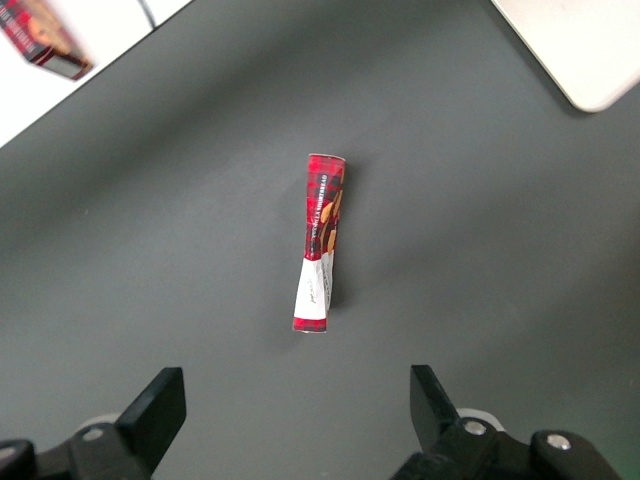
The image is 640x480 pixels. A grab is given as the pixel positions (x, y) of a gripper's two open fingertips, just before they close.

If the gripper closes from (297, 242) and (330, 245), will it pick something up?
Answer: Yes

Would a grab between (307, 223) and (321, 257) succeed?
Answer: No

